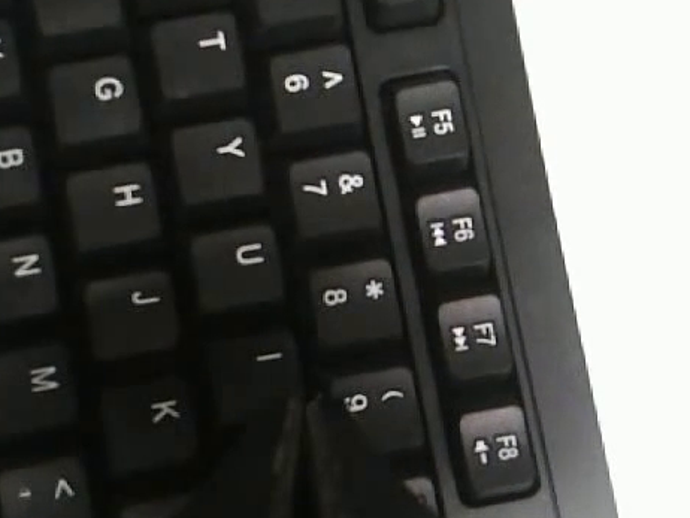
claw alignment to the keyboard located at (115, 208): left by 3.2 cm, up by 4.1 cm
end effector approach offset of the keyboard located at (115, 208): 2.4 cm
